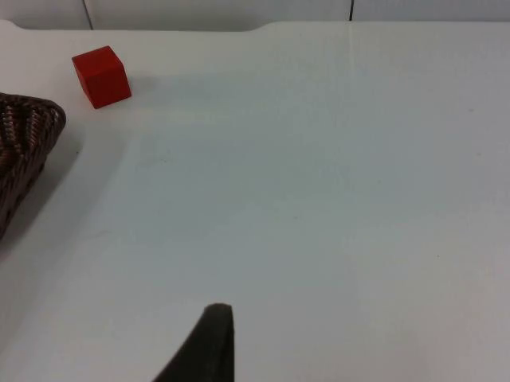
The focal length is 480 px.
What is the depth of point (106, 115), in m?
0.60
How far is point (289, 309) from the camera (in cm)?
42.3
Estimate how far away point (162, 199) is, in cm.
51.0
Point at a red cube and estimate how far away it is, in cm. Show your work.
Pixel: (100, 75)
Endpoints: (93, 50), (112, 102)
Apparent span = sqrt((112 - 93)**2 + (102 - 50)**2) = 55 px
True span ~ 6.6 cm
Depth = focal length * true span / apparent span = 480 * 6.6 / 55 = 57.6 cm
